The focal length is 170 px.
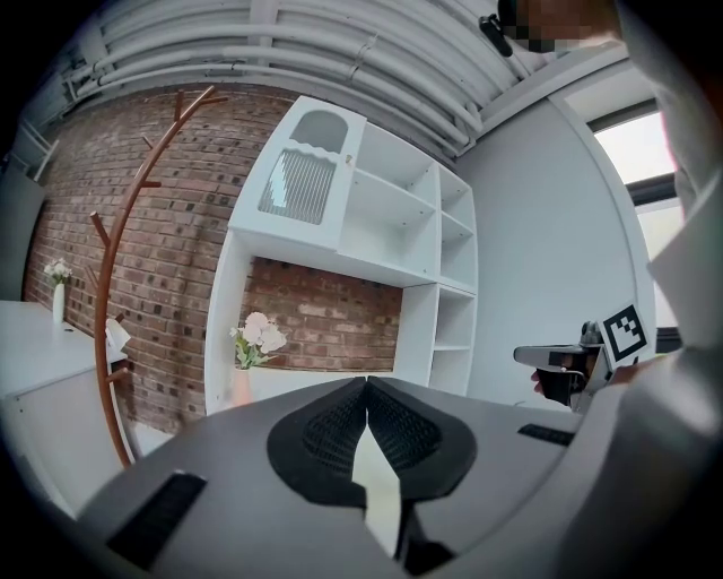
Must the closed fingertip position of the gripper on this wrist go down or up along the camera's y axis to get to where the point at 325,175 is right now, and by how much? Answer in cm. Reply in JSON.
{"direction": "up", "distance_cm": 41.5}

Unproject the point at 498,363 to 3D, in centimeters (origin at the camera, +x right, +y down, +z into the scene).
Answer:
(81.3, 43.8, 82.8)

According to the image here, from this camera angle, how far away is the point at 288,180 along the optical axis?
428 mm

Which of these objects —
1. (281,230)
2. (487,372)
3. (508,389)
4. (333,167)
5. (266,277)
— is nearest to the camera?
(281,230)

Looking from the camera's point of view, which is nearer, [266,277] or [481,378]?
[266,277]

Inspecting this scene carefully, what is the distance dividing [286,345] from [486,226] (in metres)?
1.451

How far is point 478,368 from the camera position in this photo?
3.079 ft

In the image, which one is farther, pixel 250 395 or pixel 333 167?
pixel 333 167

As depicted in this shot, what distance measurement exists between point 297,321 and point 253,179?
0.556 m

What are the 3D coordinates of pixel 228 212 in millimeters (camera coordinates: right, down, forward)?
(-610, -357, 616)

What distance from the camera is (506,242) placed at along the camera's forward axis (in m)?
0.896

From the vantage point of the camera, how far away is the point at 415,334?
27.56 inches

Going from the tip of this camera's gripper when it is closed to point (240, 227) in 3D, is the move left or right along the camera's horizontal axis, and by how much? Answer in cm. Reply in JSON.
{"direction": "left", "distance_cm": 32.3}

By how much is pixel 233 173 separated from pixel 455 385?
1512 millimetres

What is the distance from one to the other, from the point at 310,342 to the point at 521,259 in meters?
1.255

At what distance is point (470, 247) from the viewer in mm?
792

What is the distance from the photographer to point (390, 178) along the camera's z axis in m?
0.873

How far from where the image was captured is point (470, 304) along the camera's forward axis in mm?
750

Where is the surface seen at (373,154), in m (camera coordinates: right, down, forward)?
(0.049, -0.688, 0.726)

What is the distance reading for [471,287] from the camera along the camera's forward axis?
28.41 inches

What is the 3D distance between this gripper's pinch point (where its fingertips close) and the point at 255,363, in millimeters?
474

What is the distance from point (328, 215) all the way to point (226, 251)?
0.291m

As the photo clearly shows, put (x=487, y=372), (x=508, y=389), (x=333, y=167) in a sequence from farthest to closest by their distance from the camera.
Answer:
1. (x=487, y=372)
2. (x=508, y=389)
3. (x=333, y=167)

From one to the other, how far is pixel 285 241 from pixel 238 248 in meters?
0.160

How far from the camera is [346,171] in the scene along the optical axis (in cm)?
49.4

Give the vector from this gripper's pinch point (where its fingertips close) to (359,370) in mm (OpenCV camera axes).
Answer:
(-27, 342, 695)

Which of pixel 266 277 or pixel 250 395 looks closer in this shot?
pixel 250 395
